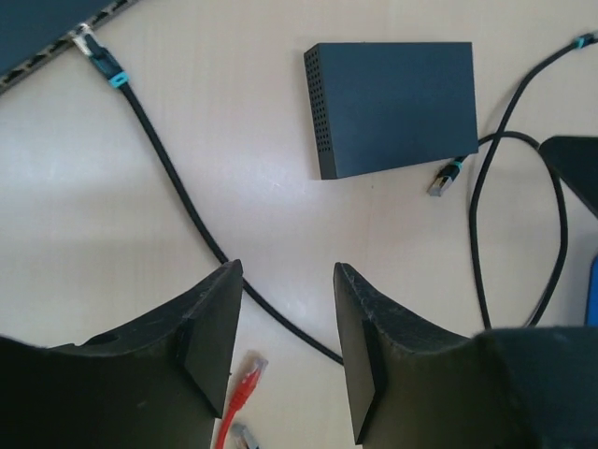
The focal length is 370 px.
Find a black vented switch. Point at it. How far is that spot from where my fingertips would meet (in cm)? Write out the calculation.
Where the fingertips would meet: at (287, 269), depth ~ 14.9 cm
Black vented switch: at (393, 105), depth ~ 29.8 cm
Forward = object depth - fingertip depth = 29.8 - 14.9 = 14.9 cm
Right of the fingertips ~ 8.1 cm
Down from the fingertips ~ -11.8 cm
Total distance = sqrt(forward**2 + right**2 + down**2) = sqrt(14.9**2 + 8.1**2 + (-11.8)**2) = 20.7 cm
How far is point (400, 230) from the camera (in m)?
0.342
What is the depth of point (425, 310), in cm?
36.6
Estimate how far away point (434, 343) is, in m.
0.068
